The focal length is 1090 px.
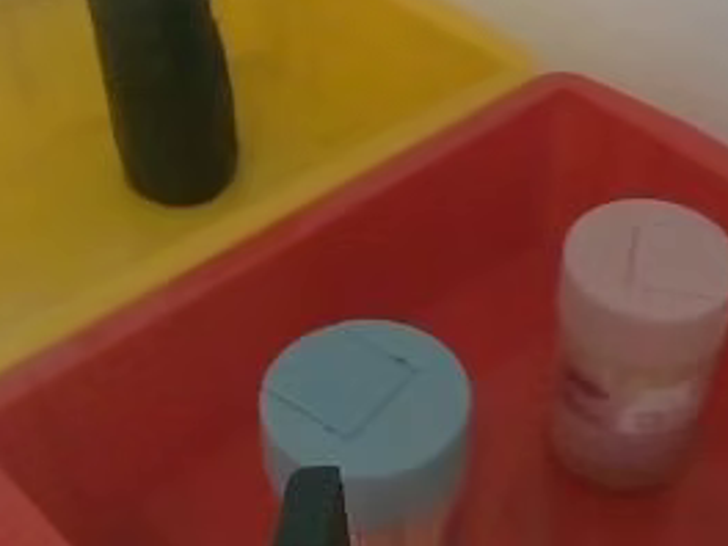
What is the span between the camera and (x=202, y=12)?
0.40 m

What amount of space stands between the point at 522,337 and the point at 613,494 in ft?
0.23

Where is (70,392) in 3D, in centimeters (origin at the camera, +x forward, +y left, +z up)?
(30.3, 7.7, -3.2)

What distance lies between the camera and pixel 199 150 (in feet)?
1.41

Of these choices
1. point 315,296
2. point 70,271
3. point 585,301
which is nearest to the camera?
point 585,301

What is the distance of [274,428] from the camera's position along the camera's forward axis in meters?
0.25

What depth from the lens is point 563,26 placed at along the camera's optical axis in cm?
47.1

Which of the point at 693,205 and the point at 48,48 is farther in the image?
the point at 48,48

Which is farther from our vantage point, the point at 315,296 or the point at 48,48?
the point at 48,48

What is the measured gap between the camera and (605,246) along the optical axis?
0.30 meters

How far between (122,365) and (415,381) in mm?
94

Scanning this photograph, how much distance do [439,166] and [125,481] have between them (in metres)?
0.14

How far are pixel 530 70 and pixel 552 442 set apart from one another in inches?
5.61

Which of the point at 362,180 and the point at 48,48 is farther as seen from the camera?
the point at 48,48

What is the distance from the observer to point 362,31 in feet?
1.50

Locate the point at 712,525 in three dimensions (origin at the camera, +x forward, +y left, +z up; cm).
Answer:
(33.3, -11.0, -8.0)

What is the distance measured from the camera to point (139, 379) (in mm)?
319

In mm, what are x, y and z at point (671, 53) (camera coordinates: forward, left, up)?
(438, -128, 92)

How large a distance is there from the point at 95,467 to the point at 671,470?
6.84 inches

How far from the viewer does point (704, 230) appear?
0.30 m

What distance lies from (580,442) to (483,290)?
0.295 ft

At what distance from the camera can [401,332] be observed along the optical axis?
27.0 cm

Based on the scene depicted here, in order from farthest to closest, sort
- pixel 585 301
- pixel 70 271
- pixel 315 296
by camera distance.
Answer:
pixel 70 271
pixel 315 296
pixel 585 301
